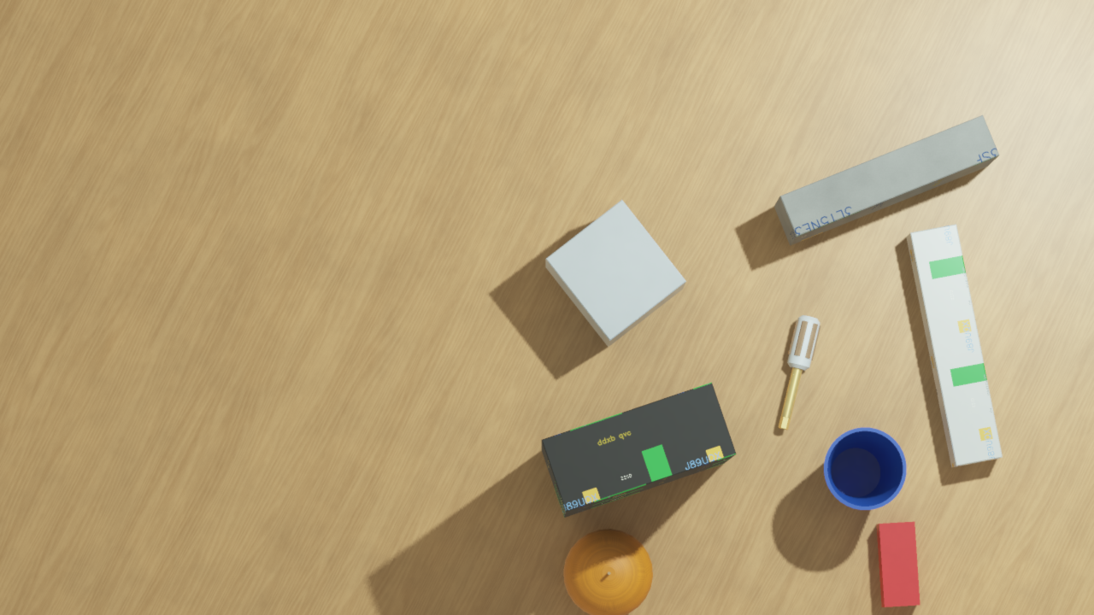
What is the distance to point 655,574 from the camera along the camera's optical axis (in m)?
3.318

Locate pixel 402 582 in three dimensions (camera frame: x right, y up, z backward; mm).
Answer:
(-123, -235, -3317)

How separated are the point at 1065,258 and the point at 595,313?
41.6cm

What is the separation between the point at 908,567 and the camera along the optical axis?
10.798ft

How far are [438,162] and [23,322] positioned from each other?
381 millimetres

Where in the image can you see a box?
(638, 449)

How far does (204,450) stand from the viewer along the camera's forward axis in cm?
332.6

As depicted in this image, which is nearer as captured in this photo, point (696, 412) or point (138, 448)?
point (696, 412)

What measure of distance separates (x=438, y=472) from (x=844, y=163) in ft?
1.438

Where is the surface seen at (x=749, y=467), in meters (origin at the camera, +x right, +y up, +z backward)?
(0.173, -0.137, -3.325)

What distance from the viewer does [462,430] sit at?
332.7 centimetres

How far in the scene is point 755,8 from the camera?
335.5 cm

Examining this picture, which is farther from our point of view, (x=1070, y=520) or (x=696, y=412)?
(x=1070, y=520)

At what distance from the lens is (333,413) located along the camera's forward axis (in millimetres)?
3328

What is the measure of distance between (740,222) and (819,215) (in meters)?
0.106

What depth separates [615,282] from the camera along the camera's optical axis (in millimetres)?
3254

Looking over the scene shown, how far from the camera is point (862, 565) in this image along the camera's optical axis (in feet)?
10.888
